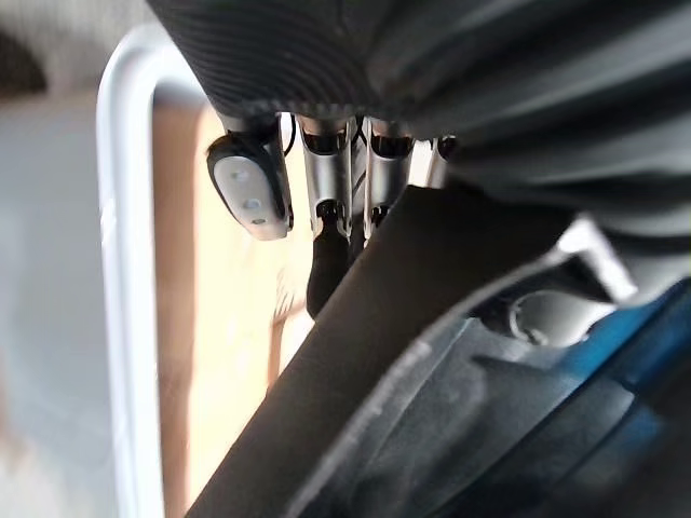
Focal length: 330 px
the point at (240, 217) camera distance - 4 inches.
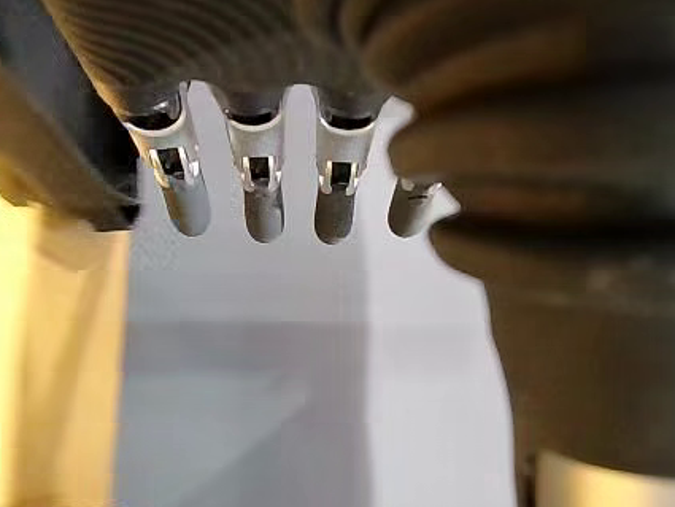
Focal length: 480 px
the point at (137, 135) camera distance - 5 inches.
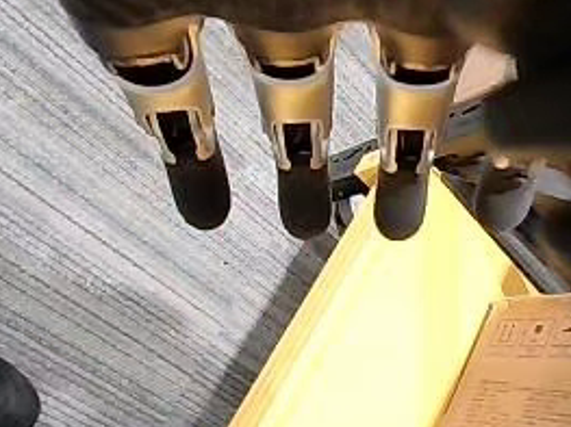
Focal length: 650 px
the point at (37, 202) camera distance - 24 inches.
